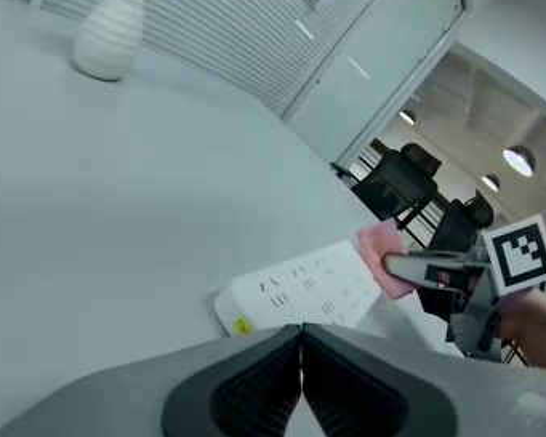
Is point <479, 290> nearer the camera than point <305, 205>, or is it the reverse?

Point <479, 290>.

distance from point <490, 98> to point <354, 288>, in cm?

About 488cm.

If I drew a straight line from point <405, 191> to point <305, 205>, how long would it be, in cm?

About 161cm.

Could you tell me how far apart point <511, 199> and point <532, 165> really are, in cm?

About 174cm.

